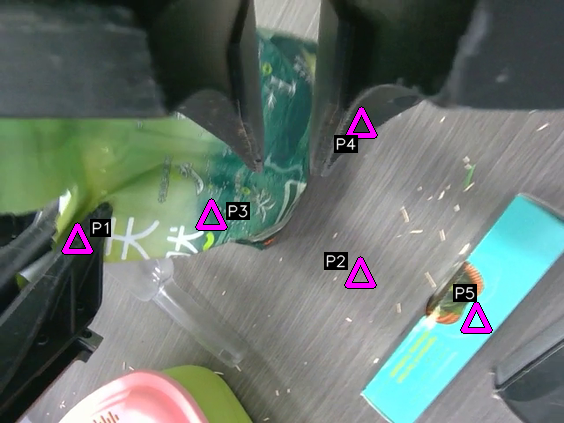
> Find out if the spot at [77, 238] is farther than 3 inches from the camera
yep
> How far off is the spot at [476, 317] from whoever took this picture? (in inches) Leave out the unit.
9.1
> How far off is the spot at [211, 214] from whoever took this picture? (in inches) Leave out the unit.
8.7
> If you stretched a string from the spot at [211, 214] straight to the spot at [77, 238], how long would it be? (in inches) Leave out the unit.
3.0
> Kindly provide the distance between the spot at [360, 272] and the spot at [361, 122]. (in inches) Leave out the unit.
9.5
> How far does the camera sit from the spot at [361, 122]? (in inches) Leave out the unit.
3.5
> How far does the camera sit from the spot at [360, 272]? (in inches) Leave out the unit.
12.3
